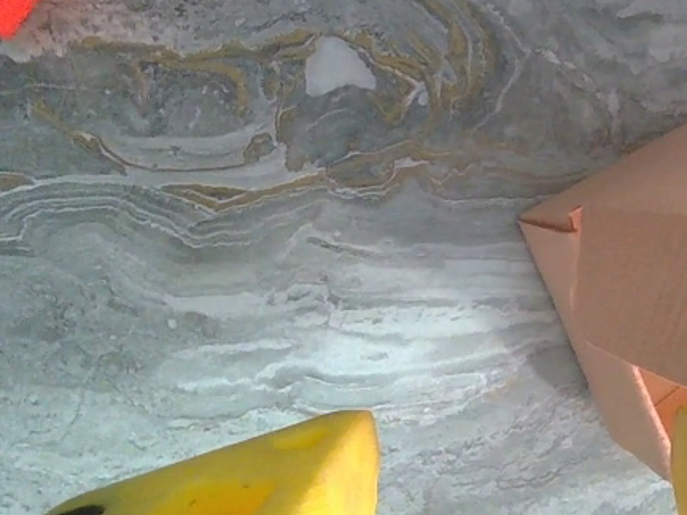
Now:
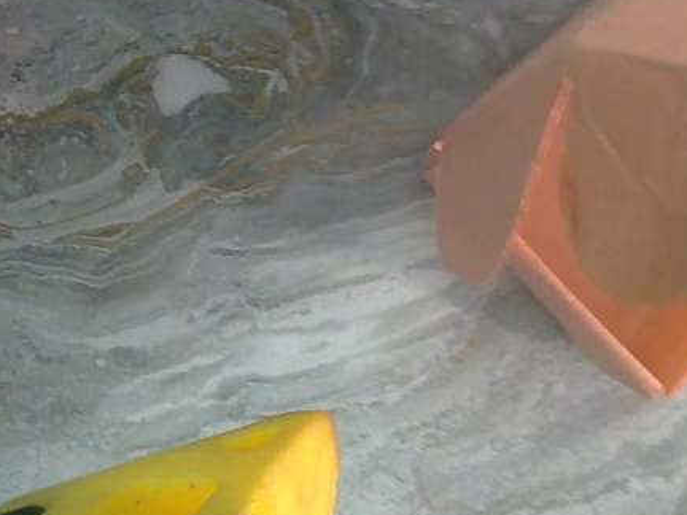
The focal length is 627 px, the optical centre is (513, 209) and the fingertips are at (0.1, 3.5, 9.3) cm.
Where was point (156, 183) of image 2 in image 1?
[280, 158]
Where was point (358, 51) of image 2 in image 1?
[497, 88]
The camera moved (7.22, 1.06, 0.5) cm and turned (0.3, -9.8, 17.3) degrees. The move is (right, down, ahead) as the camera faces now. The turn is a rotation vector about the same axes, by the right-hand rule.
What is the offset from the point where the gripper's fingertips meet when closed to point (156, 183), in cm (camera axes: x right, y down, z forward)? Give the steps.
Match in image 1: (280, 158)
Lens distortion: small
With the camera's turn undone = (280, 158) rotated by (-0.3, 9.8, -17.3) degrees = (391, 216)
Parallax in x = 391 - 156 = 235 px
Pixels from centre = 391 - 513 = -122 px
Depth = (focal length * move right - pixels from centre * move ahead) / parallax = (627 * 7.22 - (-122) * 0.5) / 235 = (4526.94 - (-61)) / 235 = 4587.94 / 235 = 19.5 cm
Right of the camera = (x - centre x) * depth / focal length = (156 - 513) * 19.5 / 627 = -11.1 cm
Down from the camera = (y - centre y) * depth / focal length = (183 - 209) * 19.5 / 627 = -0.8 cm
Offset = (right, down, depth) - fingertips = (-11.1, -0.8, 19.5) - (0.1, 3.5, 9.3) = (-11.2, -4.3, 10.2) cm
Is that point where the fingertips would close? no
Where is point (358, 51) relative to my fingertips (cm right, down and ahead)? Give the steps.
Match in image 1: (497, 88)
Lens distortion: small
With the camera's turn undone = (497, 88) rotated by (-0.3, 9.8, -17.3) degrees = (568, 85)
Parallax in x = 568 - 358 = 210 px
Pixels from centre = 568 - 513 = 55 px
Depth = (focal length * move right - pixels from centre * move ahead) / parallax = (627 * 7.22 - 55 * 0.5) / 210 = (4526.94 - 27.5) / 210 = 4499.44 / 210 = 21.4 cm
Right of the camera = (x - centre x) * depth / focal length = (358 - 513) * 21.4 / 627 = -5.3 cm
Down from the camera = (y - centre y) * depth / focal length = (51 - 209) * 21.4 / 627 = -5.4 cm
Offset = (right, down, depth) - fingertips = (-5.3, -5.4, 21.4) - (0.1, 3.5, 9.3) = (-5.4, -8.9, 12.1) cm
Is that point where the fingertips would close? no
